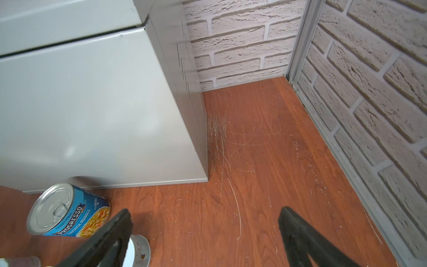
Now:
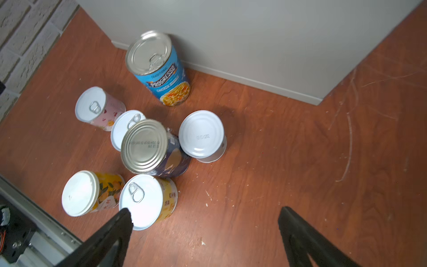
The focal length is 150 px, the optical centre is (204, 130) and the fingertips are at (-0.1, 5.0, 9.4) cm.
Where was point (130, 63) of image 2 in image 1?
[34, 225]
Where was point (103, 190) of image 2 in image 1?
out of view
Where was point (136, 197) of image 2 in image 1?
out of view
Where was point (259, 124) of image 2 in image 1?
[174, 216]
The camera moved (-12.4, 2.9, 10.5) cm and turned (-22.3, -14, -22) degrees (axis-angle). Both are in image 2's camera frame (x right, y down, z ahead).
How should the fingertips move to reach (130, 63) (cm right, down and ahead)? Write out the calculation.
Match in image 1: (34, 225)
Lens distortion: small, but non-square pixels can throw off triangulation
Depth ≈ 25.7 cm
Right of the camera ≈ -12.6 cm
Down from the camera ≈ -10.6 cm
From the fingertips = (right, down, depth) - fingertips = (-12.6, -10.6, 25.7) - (-0.1, 5.0, 9.4) = (-12.5, -15.6, 16.3) cm
Between the fingers? no
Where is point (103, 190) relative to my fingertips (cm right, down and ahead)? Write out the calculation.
Match in image 1: out of view, so can't triangulate
Depth ≈ 26.0 cm
Right of the camera ≈ -17.4 cm
Down from the camera ≈ 9.8 cm
From the fingertips = (right, down, depth) - fingertips = (-17.4, 9.8, 26.0) - (-0.1, 5.0, 9.4) = (-17.3, 4.8, 16.6) cm
Between the fingers? no
